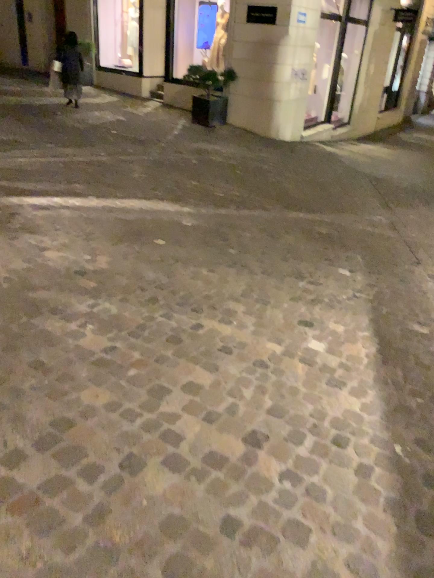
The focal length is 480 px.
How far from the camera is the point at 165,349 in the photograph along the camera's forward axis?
8.03 ft

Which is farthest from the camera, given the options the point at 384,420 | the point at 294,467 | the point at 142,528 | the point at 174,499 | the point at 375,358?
the point at 375,358

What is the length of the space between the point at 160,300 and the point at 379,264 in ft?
7.28

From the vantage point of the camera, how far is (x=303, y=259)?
409 cm

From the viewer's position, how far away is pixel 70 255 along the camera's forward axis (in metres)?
3.48

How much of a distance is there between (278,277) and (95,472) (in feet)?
7.42

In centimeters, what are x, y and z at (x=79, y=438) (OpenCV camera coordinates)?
(-51, 58, 179)

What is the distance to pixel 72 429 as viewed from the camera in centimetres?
183

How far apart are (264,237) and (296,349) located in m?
2.04

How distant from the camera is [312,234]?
4816 millimetres

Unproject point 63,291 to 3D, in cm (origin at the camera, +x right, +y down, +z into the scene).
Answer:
(-93, 5, 293)

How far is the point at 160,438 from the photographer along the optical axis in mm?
1854

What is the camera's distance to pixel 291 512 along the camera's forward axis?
1598 mm

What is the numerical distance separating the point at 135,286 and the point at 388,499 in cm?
195

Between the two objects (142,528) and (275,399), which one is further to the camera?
(275,399)

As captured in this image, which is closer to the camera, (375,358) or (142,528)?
(142,528)

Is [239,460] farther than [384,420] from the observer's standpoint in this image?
No

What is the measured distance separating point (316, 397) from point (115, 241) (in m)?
2.22

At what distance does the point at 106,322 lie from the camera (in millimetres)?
2627

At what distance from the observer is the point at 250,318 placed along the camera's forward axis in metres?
2.92

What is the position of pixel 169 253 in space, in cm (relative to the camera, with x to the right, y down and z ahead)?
(-36, -23, 376)

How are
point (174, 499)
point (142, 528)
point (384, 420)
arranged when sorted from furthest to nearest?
point (384, 420), point (174, 499), point (142, 528)

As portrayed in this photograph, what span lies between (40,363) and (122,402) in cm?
47
